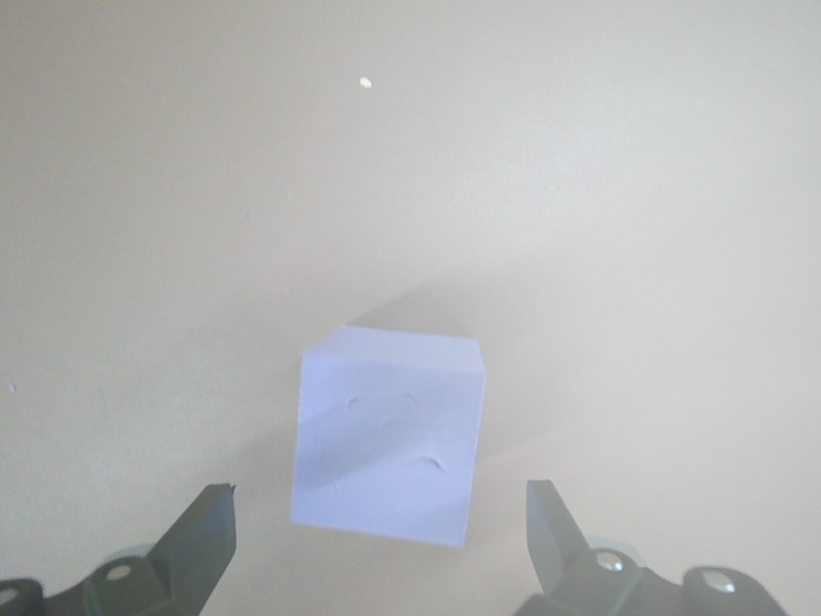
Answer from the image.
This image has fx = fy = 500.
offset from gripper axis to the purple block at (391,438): Right: 0.1 in, up: 0.7 in.
